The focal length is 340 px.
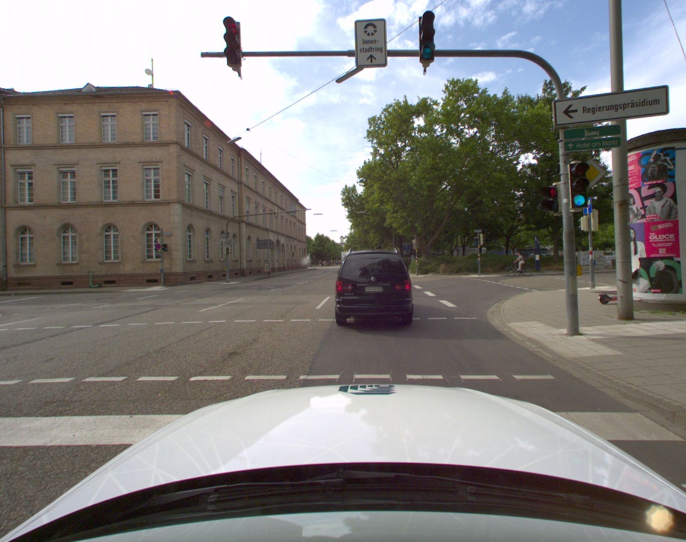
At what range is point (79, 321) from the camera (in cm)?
1000

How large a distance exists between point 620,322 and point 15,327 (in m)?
14.5

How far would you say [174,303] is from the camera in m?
13.3

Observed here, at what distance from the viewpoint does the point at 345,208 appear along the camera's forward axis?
51.1m

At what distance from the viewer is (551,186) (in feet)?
20.9

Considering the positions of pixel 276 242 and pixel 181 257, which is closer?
pixel 181 257

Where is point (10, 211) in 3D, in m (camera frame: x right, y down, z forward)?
(-23.45, -4.23, 25.41)

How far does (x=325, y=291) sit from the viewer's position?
16.2 meters

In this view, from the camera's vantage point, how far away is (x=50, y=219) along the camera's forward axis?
82.9 ft

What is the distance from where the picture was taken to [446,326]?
7303mm

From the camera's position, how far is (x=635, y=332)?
5.88 meters

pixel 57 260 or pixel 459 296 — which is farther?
pixel 57 260

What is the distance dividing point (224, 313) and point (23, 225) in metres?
24.8

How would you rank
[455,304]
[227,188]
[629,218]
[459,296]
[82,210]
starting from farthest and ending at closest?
[227,188], [82,210], [459,296], [455,304], [629,218]

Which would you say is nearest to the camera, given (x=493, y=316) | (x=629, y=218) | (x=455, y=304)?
(x=629, y=218)

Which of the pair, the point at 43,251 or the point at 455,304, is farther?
the point at 43,251

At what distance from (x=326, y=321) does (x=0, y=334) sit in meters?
7.57

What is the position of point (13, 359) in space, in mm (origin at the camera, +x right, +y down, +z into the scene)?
(-5408, 1417, 6033)

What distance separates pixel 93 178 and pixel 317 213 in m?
28.5

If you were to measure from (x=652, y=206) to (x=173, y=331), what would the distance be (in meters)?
11.1

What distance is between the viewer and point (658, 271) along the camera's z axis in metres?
7.40

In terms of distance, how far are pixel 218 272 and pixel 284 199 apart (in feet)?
93.0

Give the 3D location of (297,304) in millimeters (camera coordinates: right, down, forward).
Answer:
(-1524, 1089, 11788)
